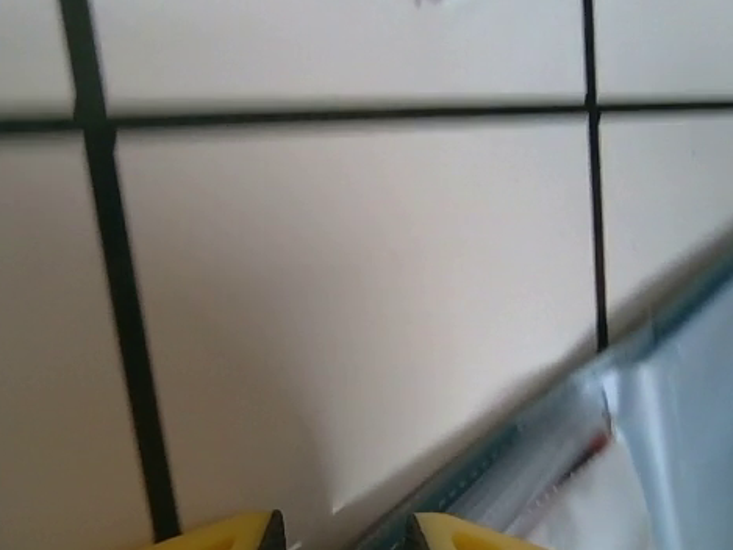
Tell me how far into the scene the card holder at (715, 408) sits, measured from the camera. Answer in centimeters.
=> It's 15.9 centimeters away.
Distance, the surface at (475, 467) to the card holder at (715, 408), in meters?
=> It comes to 0.083 meters.
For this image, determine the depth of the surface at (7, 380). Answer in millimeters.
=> I'd estimate 72 millimeters.
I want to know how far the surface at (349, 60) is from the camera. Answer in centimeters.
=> That's 9.8 centimeters.
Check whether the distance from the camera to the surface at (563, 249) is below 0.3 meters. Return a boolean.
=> true
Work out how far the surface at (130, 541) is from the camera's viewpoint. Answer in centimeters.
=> The camera is 8.0 centimeters from the surface at (130, 541).
